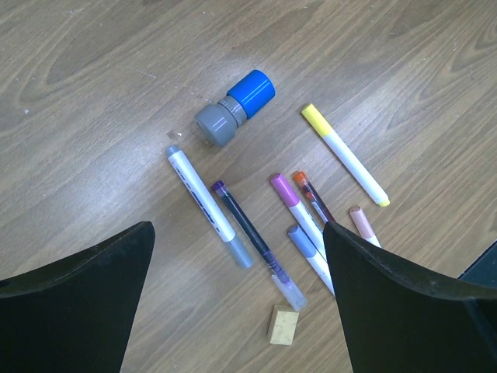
Q: If a crop box centered on the pen at (176, 157) were slid until it was centered on the tan eraser at (283, 320), would it slide right or left?
A: Right
Q: To stop the tan eraser at (283, 320) from being pushed sideways into the pen at (176, 157), which side of the tan eraser at (283, 320) should a stopper go on, left or right, as the camera sees it?
A: Left
